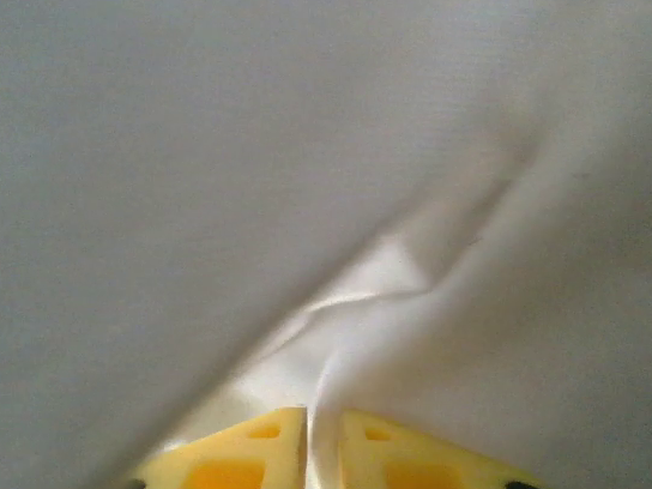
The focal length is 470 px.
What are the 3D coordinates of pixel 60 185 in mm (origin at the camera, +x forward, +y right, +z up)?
(150, -86, 19)

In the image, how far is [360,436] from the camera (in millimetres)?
75

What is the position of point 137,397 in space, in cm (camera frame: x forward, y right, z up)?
(13.7, -5.6, -4.5)

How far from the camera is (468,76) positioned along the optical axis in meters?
0.086

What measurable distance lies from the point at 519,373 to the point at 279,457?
0.045 metres

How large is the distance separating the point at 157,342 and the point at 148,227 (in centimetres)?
3.2

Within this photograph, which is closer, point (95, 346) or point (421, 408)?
point (421, 408)

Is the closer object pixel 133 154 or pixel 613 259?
pixel 613 259

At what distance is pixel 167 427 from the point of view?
0.431 feet

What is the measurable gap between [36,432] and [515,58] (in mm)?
191

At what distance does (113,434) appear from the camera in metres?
0.144

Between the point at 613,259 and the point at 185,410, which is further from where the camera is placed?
the point at 185,410

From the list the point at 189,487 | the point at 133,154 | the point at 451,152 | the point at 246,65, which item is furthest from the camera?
the point at 133,154

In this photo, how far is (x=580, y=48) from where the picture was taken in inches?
3.05

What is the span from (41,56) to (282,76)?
97 mm

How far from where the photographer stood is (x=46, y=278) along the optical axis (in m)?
0.157

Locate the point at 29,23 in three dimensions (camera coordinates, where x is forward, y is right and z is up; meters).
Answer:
(0.153, -0.097, 0.072)

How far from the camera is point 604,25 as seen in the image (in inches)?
2.98

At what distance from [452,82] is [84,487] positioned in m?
0.167

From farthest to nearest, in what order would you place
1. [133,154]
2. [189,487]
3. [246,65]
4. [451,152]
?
[133,154] → [246,65] → [451,152] → [189,487]

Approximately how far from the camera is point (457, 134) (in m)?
0.088

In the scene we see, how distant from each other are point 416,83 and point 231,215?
5.3 cm

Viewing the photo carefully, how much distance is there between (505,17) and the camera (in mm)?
83
